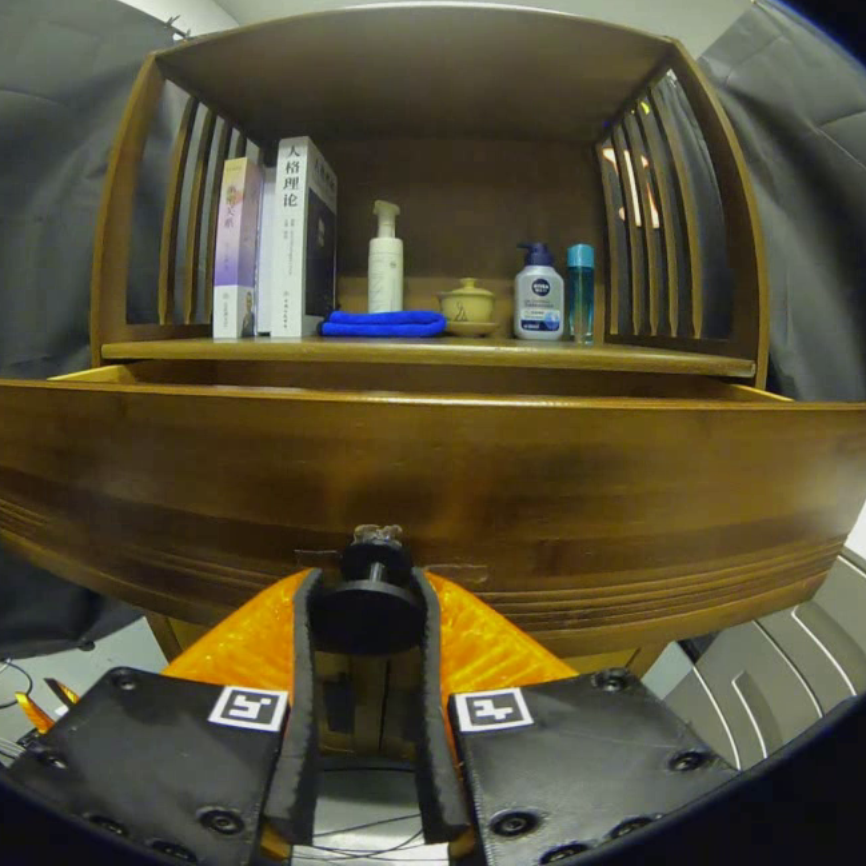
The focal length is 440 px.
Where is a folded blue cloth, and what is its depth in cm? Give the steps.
Location: (383, 323)
Endpoints: (320, 324), (446, 324)
Apparent size = 446 - 320 = 126 px
Real size: about 13.9 cm
Depth = focal length * real size / apparent size = 440 * 13.9 / 126 = 48.5 cm
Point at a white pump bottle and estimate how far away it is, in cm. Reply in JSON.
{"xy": [386, 258], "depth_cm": 51.8}
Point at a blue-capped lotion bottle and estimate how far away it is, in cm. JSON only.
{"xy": [539, 291], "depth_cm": 50.0}
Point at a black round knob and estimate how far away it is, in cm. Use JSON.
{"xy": [370, 610], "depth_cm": 11.4}
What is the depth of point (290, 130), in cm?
54.3
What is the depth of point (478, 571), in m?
0.164
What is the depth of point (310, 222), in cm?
45.6
